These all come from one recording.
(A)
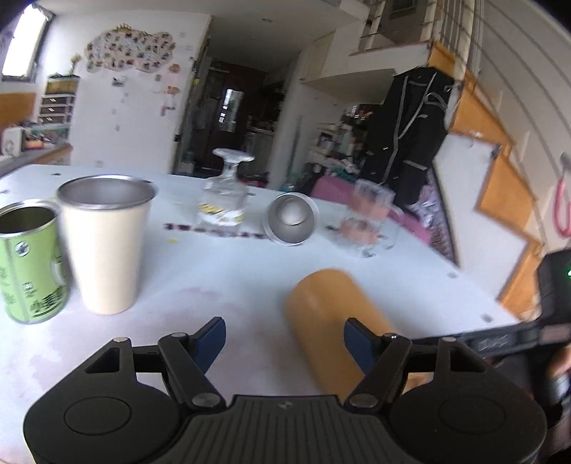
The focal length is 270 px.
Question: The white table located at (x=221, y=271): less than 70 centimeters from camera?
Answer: yes

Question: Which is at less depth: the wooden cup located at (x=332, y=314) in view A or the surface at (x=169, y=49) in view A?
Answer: Pretty sure it's the wooden cup located at (x=332, y=314) in view A.

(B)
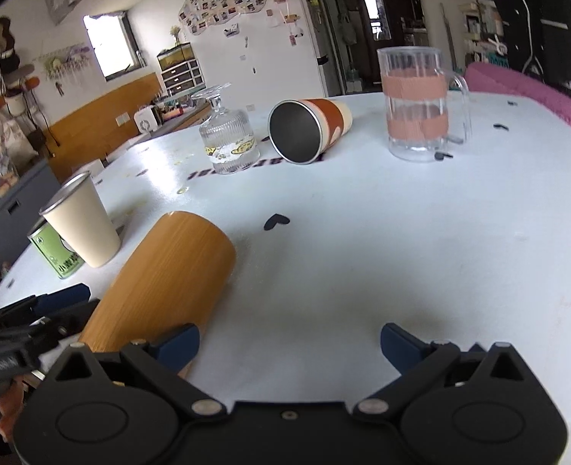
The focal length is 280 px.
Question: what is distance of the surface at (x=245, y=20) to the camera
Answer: 199.9 centimeters, roughly.

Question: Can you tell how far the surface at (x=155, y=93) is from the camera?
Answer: Close to 249.8 centimeters.

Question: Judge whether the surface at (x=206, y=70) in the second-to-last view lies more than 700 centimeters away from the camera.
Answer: no

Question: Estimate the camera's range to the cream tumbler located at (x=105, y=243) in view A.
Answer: 15.5 centimeters from the camera.

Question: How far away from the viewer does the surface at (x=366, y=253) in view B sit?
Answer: Depth: 20.6 centimeters.

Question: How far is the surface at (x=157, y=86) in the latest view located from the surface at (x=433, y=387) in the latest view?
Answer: approx 325.1 centimeters

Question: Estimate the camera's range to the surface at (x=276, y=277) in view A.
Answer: It's about 33.3 centimeters away.

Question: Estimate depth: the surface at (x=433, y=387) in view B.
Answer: Estimated at 6.3 centimeters.

